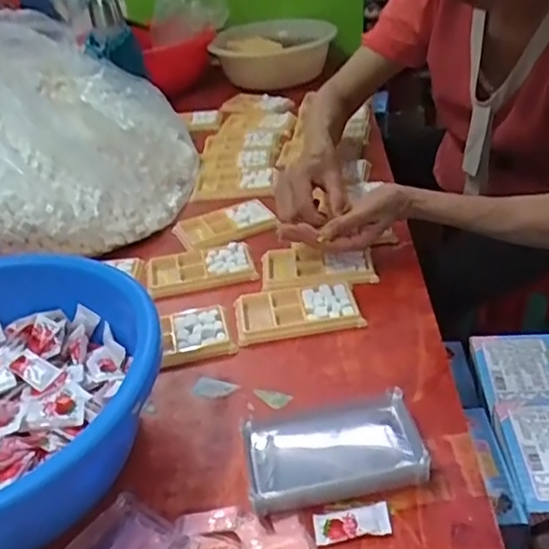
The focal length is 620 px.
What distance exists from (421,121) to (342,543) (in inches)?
70.25

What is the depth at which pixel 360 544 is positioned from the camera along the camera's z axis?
45.6cm

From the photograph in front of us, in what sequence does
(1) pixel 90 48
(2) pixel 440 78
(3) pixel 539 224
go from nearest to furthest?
(3) pixel 539 224
(2) pixel 440 78
(1) pixel 90 48

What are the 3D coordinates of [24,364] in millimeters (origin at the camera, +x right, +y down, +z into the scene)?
(-231, 83, 571)

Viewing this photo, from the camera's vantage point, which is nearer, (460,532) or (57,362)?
(460,532)

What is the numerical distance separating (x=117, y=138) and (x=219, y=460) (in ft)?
1.933

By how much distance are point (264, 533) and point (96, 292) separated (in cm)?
27.6

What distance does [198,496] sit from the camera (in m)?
0.508

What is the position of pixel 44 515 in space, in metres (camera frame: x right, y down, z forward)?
(-0.168, 0.176, 0.450)

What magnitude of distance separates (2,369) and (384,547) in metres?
0.375

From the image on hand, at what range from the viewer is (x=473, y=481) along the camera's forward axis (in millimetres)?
494

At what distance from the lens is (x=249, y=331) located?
673 mm

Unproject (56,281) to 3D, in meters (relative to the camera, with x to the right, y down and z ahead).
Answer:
(-0.215, 0.007, 0.607)

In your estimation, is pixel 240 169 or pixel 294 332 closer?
pixel 294 332

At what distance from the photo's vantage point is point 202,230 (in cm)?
87.1

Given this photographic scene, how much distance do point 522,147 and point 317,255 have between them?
0.381m

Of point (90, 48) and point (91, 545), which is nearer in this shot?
point (91, 545)

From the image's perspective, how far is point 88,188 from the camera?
0.843 metres

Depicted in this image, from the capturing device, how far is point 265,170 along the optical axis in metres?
0.997

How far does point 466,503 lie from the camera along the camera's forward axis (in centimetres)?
47.7

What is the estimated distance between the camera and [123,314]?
579 millimetres

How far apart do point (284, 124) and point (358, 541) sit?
83.0 cm

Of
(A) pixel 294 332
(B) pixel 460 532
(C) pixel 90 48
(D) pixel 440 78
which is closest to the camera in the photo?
(B) pixel 460 532
